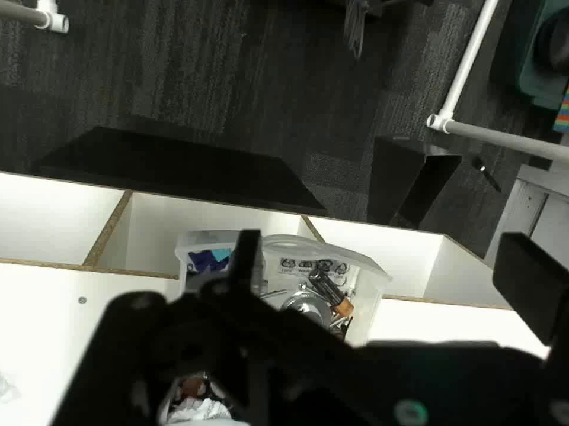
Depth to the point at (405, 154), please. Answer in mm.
1109 millimeters
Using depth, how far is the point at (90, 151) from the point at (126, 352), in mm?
869 millimeters
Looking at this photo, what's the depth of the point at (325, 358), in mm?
82 millimeters
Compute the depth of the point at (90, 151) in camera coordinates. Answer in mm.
872 millimeters
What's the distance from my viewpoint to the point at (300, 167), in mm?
1277 millimeters
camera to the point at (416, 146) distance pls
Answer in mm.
1102 millimeters
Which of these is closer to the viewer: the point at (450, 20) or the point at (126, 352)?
The point at (126, 352)
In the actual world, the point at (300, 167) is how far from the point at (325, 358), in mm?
1206 millimeters
